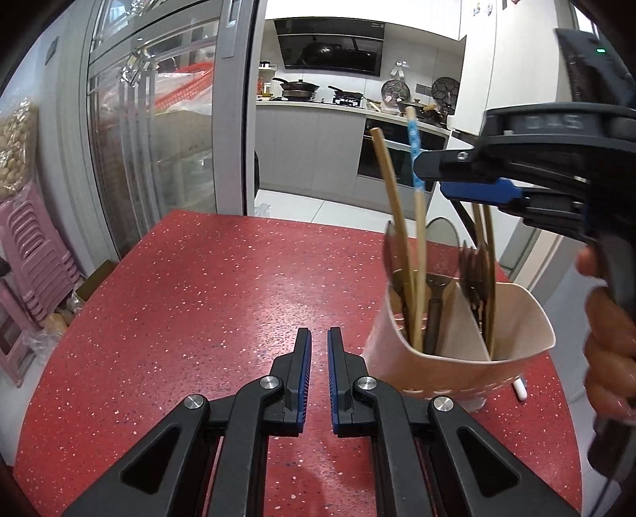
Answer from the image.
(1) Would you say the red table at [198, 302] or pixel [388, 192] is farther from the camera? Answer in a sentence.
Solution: The red table at [198, 302] lies farther out.
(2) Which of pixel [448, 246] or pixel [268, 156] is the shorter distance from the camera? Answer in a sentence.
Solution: That would be pixel [448, 246].
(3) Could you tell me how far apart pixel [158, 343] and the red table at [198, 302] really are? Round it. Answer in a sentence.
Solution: They're about 3 inches apart.
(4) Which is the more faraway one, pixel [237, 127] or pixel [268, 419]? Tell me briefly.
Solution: Pixel [237, 127], by depth.
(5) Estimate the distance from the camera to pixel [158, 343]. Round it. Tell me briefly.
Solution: 9 inches, roughly.
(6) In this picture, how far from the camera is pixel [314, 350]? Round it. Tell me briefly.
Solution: Estimated at 10 inches.
